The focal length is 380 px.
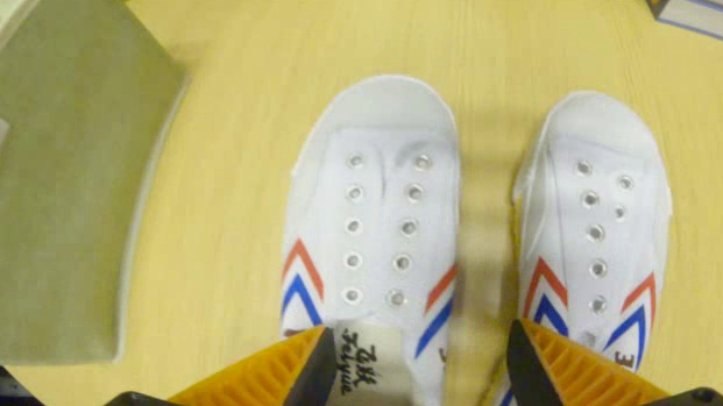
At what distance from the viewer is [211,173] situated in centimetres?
23.4

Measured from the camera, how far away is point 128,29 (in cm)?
18.2

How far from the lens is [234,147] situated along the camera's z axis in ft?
0.776

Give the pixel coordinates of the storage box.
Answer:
[37,178]

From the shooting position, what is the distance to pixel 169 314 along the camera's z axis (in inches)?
8.29

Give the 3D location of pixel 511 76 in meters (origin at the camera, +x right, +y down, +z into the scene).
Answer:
(0.097, -0.096, 0.219)

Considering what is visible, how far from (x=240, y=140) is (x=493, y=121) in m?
0.162

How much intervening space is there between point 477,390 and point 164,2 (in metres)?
0.486

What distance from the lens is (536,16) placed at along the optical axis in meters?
0.231

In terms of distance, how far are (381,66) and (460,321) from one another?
0.619 ft

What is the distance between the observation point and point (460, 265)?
193 mm

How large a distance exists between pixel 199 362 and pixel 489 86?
0.898ft

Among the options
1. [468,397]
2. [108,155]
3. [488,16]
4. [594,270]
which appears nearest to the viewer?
[594,270]

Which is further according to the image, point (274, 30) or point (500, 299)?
point (274, 30)

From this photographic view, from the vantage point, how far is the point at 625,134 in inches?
6.14

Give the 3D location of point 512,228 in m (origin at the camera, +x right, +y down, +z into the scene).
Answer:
(0.082, 0.017, 0.193)

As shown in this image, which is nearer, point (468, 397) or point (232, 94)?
point (468, 397)

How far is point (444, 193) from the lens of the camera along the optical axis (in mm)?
165
